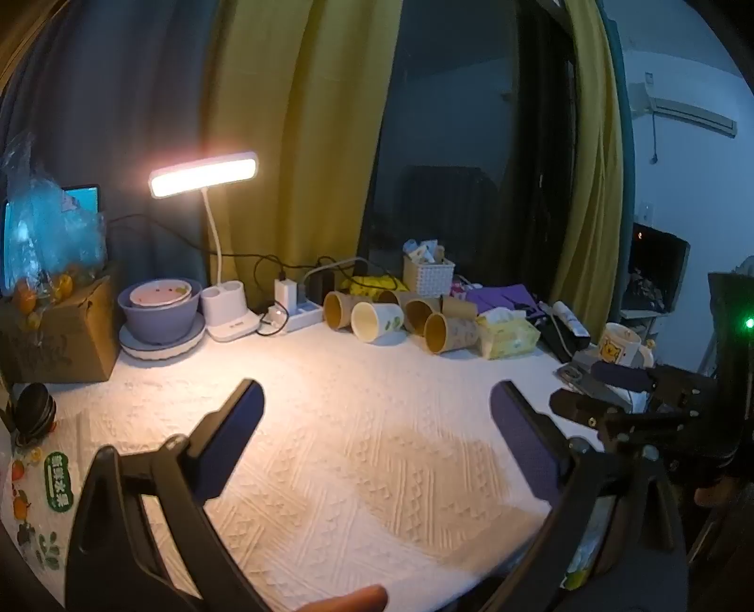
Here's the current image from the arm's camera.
Making a two-panel strip of the white cup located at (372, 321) and the desk lamp arranged as they are in the photo, which panel goes on the right, the desk lamp or the white cup?
The white cup
If I tell someone standing where the camera is to look left of the desk lamp to find the white cup, is that correct advice?
No
Which vertical rule-of-thirds line is the tissue box located at (506, 338) nearer to: left or right?
Right
